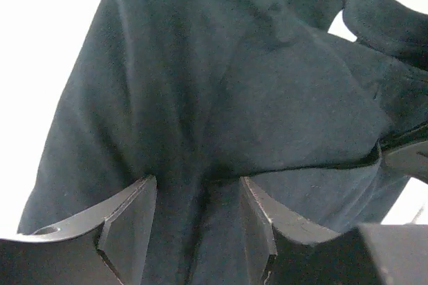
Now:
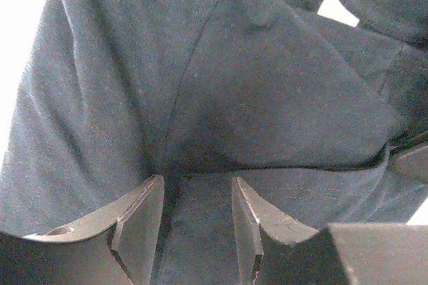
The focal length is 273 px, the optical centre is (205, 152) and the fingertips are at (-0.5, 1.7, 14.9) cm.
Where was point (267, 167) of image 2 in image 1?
[285, 169]
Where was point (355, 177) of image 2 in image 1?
[357, 173]
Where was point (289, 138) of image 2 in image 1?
[303, 142]
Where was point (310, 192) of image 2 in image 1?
[320, 189]
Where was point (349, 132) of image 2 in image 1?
[351, 134]
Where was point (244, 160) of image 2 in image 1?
[265, 164]
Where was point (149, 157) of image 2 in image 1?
[184, 163]
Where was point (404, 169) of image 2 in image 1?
[392, 164]
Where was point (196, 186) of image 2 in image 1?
[223, 190]
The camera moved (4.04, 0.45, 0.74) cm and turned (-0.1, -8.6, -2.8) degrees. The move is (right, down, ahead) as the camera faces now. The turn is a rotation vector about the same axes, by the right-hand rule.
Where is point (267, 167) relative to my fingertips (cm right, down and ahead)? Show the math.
In image 1: (285, 169)
Lens distortion: small
Corrected for the turn = (285, 169) rotated by (0.1, 8.6, 2.8) degrees = (331, 175)
Parallax in x = 331 - 267 = 64 px
Pixels from centre = 331 - 205 = 126 px
Depth = (focal length * move right - pixels from centre * move ahead) / parallax = (273 * 4.04 - 126 * 0.74) / 64 = (1102.92 - 93.24) / 64 = 1009.68 / 64 = 15.8 cm
Right of the camera = (x - centre x) * depth / focal length = (267 - 205) * 15.8 / 273 = 3.6 cm
Down from the camera = (y - centre y) * depth / focal length = (167 - 152) * 15.8 / 273 = 0.9 cm
From the fingertips = (right, down, depth) - fingertips = (3.6, 0.9, 15.8) - (-0.5, 1.7, 14.9) = (4.1, -0.8, 0.9) cm
Between the fingers? maybe
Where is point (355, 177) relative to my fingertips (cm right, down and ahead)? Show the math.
In image 1: (357, 173)
Lens distortion: small
Corrected for the turn = (357, 173) rotated by (0.1, 8.6, 2.8) degrees = (415, 184)
Parallax in x = 415 - 355 = 60 px
Pixels from centre = 415 - 205 = 210 px
Depth = (focal length * move right - pixels from centre * move ahead) / parallax = (273 * 4.04 - 210 * 0.74) / 60 = (1102.92 - 155.4) / 60 = 947.52 / 60 = 15.8 cm
Right of the camera = (x - centre x) * depth / focal length = (355 - 205) * 15.8 / 273 = 8.7 cm
Down from the camera = (y - centre y) * depth / focal length = (177 - 152) * 15.8 / 273 = 1.4 cm
From the fingertips = (right, down, depth) - fingertips = (8.7, 1.4, 15.8) - (-0.5, 1.7, 14.9) = (9.2, -0.3, 0.9) cm
Between the fingers? no
